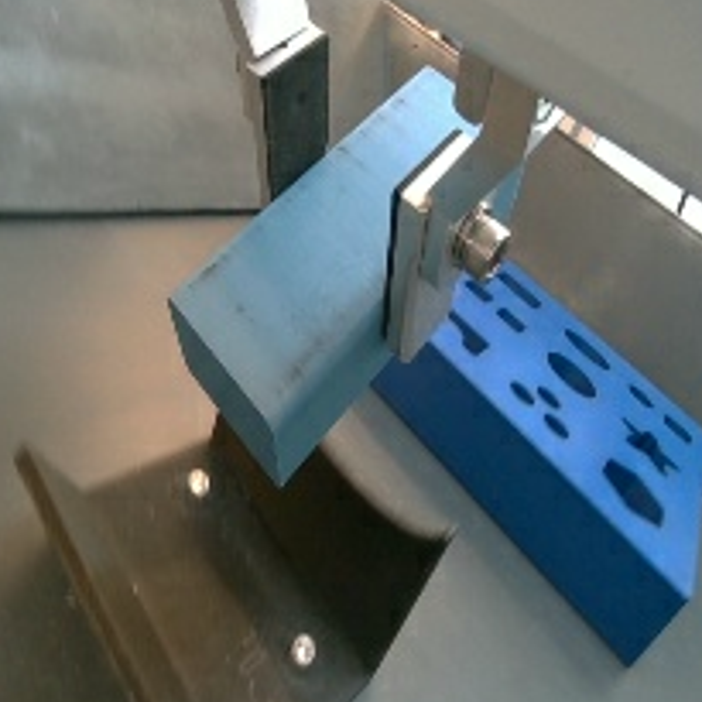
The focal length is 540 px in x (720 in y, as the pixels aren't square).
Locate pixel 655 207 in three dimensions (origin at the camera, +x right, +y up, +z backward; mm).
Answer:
(302, 107, -542)

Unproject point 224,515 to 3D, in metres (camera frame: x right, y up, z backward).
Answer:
(-0.060, -0.058, -0.247)

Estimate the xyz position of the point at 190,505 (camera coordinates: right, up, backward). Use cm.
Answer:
(-7.4, -5.3, -24.2)

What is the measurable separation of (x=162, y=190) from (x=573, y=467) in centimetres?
32.9

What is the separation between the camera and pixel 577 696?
0.929 feet

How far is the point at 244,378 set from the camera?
4.48 inches

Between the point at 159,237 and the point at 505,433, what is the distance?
10.47 inches

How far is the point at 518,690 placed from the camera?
0.884 ft

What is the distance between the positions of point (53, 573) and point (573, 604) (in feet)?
0.939

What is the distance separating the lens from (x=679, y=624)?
36.6cm

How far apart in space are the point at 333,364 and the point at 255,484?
0.153m

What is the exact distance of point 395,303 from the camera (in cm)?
12.3

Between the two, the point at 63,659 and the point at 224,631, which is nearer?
the point at 63,659

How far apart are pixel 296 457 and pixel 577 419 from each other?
0.302 metres

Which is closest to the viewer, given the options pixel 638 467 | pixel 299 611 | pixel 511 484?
pixel 299 611

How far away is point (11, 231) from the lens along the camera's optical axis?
32.3cm

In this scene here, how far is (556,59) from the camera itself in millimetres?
64

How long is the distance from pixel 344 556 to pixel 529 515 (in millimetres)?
156

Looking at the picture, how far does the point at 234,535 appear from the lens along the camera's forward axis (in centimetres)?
24.3

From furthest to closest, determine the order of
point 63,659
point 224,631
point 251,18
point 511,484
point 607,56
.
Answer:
point 511,484
point 224,631
point 63,659
point 251,18
point 607,56

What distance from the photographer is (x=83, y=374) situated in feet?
0.904

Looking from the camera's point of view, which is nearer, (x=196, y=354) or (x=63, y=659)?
(x=196, y=354)

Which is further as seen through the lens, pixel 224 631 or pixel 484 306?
pixel 484 306
